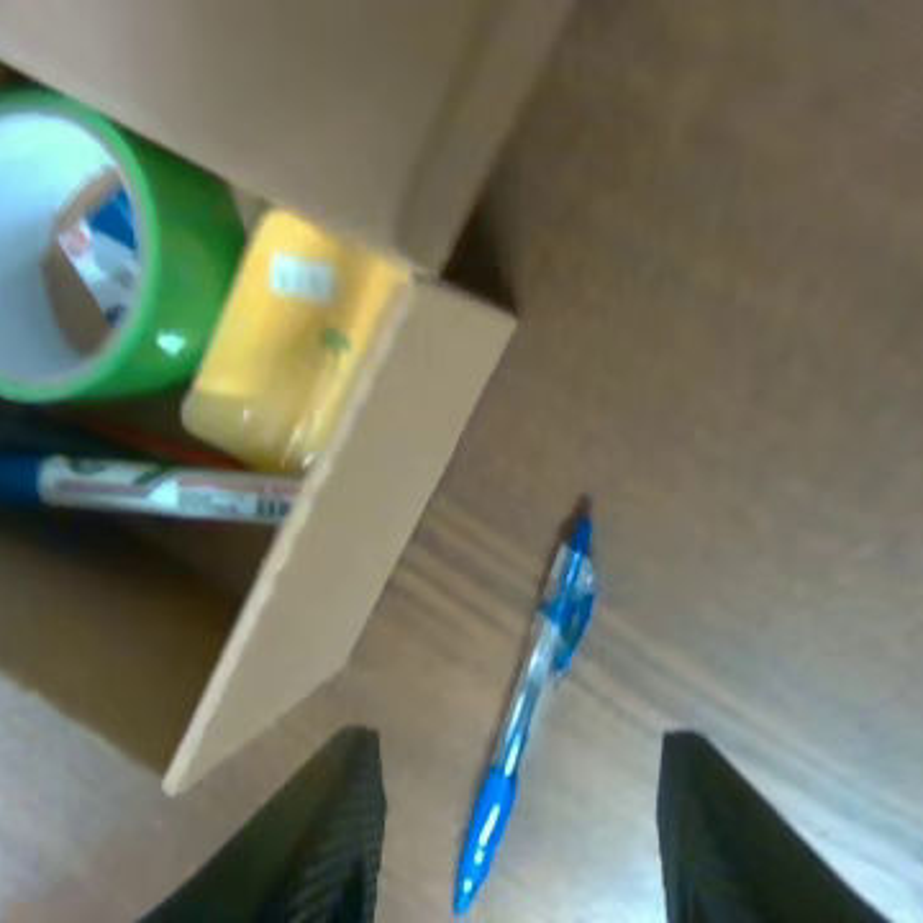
Question: Shift needed to aim at the green tape roll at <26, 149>, excluding any forward motion, in centimetres? Round it. Format: JSON Count right and up as positive.
Answer: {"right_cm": -16, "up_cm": 5}

Question: Sideways adjustment for the box at <175, 629>, in centimetres? Round it. Format: JSON Use signs: + is right.
Answer: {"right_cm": -11}

Question: Hey, is the pen at <567, 593> within 8 centimetres of your fingertips right now? Format: JSON
Answer: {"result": false}

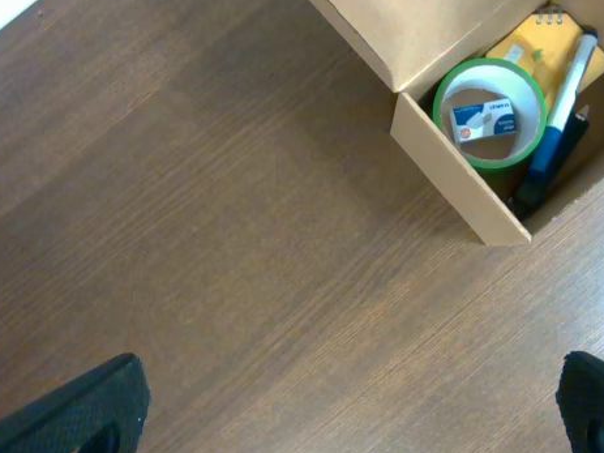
Question: Shift needed to aim at the tape roll, excluding any forward motion, in centimetres? Round it. Format: JSON Use signs: + is right and up.
Answer: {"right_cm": 11, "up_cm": 3}

Question: Sideways adjustment for the box at <416, 29>, in centimetres? Round it. Format: JSON Count right as positive.
Answer: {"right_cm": 4}

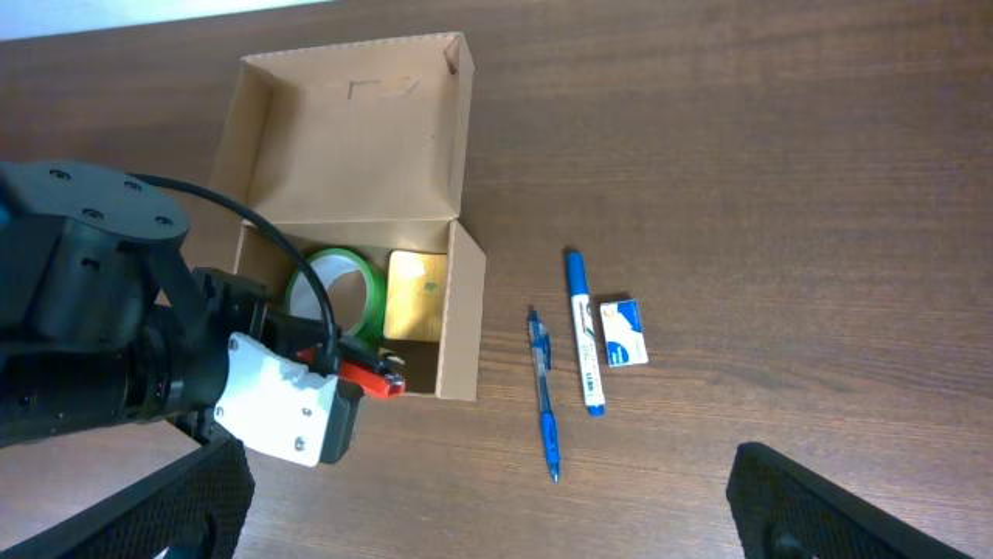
Question: Sideways adjustment for the marker at <595, 398>, in centimetres? Round it. Format: JSON Count right as positive.
Answer: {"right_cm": 8}

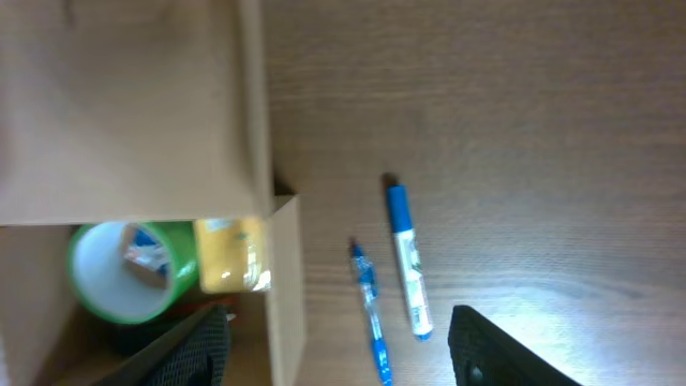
Question: Sideways adjustment for the pen at <362, 266>, in centimetres? Round it. Format: JSON Count right as positive.
Answer: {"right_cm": 2}

